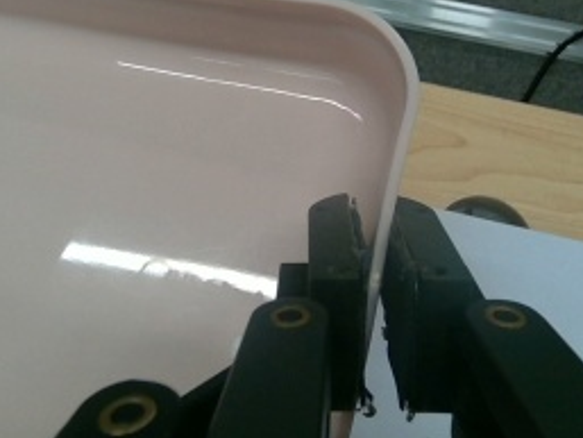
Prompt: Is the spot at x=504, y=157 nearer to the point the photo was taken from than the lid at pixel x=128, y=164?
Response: No.

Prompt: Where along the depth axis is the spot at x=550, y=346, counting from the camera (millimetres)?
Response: Approximately 62 millimetres.

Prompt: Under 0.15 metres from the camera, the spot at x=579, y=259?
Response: No.

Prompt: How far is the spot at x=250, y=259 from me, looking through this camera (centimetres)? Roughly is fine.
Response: Approximately 16 centimetres.

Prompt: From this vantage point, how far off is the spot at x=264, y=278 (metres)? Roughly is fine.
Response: Approximately 0.16 metres.

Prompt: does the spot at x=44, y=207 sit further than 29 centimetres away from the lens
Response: No.

